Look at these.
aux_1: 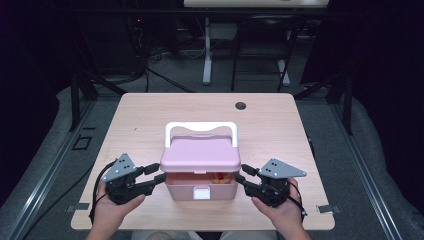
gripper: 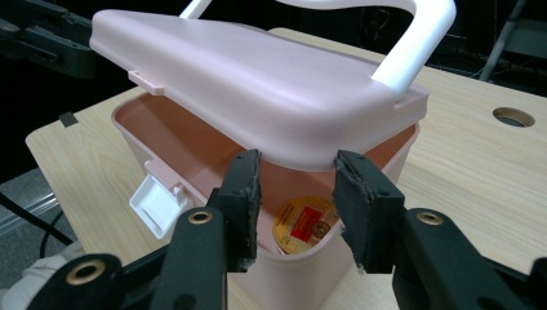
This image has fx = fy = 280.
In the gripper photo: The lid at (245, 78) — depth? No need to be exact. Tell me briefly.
12 cm, roughly.

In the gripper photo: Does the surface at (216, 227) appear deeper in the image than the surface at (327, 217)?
No.

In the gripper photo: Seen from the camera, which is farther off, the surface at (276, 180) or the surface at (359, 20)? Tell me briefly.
That's the surface at (359, 20).

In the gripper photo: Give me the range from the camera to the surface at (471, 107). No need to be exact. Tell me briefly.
Around 42 cm.

